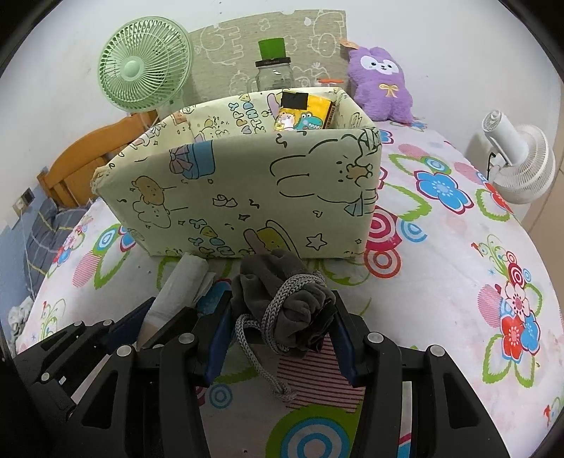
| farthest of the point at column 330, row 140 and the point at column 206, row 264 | point at column 206, row 264 |
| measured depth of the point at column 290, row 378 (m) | 0.106 |
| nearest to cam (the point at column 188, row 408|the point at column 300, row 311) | point at column 188, row 408 |
